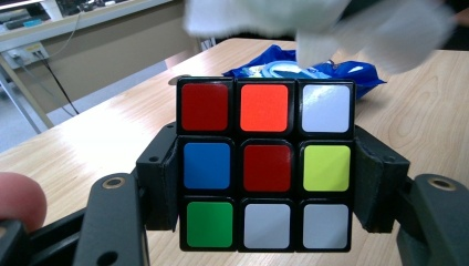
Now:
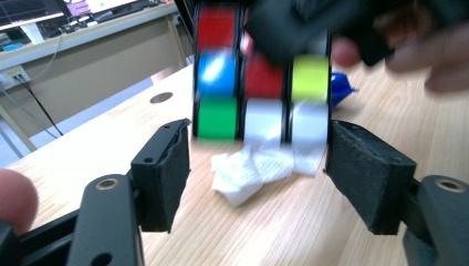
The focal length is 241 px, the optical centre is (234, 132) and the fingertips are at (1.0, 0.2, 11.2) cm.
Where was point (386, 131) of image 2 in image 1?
[413, 126]
